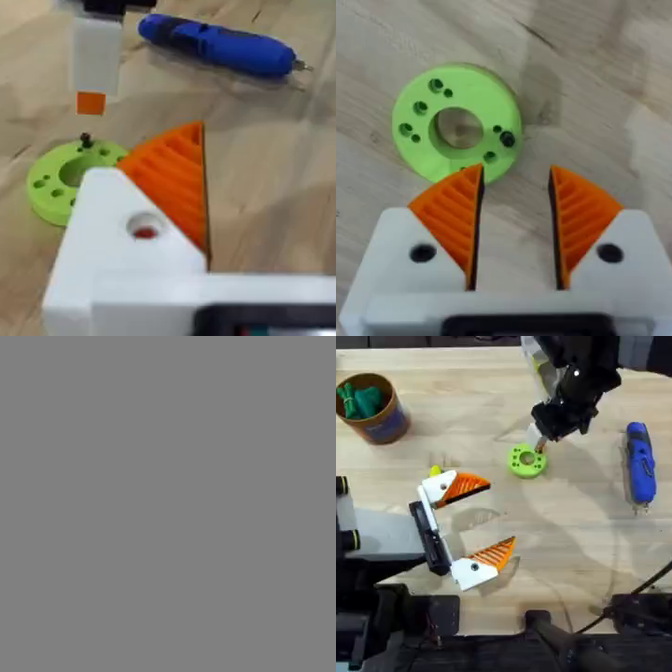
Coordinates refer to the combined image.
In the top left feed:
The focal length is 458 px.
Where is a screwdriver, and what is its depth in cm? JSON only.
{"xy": [219, 43], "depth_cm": 54.2}
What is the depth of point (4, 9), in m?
0.685
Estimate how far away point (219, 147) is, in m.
0.438
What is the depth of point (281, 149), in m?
0.439
